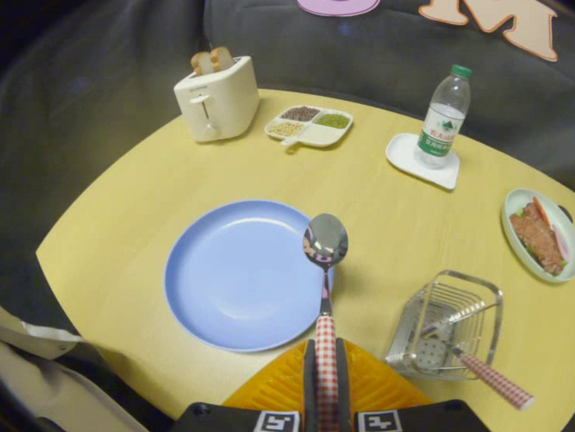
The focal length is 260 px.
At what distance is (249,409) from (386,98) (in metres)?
0.745

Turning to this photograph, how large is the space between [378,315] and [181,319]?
0.226 metres

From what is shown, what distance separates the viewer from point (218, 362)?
0.242 m

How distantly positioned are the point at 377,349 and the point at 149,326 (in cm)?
29.5

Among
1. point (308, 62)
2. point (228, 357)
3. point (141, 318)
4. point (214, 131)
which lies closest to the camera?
point (228, 357)

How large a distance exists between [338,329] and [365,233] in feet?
0.488

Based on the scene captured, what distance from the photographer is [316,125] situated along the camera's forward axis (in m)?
0.493

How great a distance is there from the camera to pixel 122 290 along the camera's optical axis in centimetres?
32.2

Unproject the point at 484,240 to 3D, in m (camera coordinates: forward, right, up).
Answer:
(0.294, 0.287, -0.035)

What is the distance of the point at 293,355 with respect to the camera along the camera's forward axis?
11.4 cm

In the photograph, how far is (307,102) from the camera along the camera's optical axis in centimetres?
60.8

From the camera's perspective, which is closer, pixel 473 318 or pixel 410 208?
pixel 473 318

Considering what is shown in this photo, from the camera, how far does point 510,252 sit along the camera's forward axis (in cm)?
27.3

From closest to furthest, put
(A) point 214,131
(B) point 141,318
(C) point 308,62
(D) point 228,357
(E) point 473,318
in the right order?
(E) point 473,318 → (D) point 228,357 → (B) point 141,318 → (A) point 214,131 → (C) point 308,62

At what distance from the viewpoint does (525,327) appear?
0.632ft

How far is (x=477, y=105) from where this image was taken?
440 millimetres

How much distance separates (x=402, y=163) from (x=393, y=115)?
22.9 centimetres

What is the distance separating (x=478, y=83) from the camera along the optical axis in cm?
39.5

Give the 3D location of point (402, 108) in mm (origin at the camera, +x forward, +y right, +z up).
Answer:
(586, 294, 347)

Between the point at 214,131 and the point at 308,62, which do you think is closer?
the point at 214,131

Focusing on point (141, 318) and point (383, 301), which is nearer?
point (383, 301)

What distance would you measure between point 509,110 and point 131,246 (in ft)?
2.813

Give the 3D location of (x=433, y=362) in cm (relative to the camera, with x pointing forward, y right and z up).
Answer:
(19.9, 15.3, -18.2)
